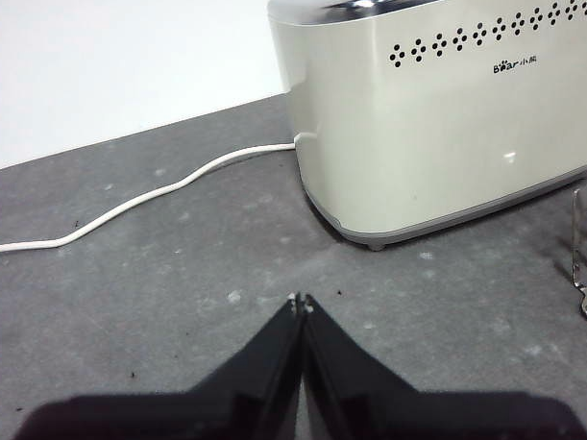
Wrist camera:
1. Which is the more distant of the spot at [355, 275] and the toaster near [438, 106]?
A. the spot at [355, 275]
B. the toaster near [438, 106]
A
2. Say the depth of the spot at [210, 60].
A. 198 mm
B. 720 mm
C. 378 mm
B
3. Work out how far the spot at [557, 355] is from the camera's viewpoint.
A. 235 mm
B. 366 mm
A
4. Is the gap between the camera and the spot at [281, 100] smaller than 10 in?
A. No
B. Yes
A
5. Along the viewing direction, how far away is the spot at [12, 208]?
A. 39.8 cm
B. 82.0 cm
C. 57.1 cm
C
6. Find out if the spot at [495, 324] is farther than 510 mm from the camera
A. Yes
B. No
B
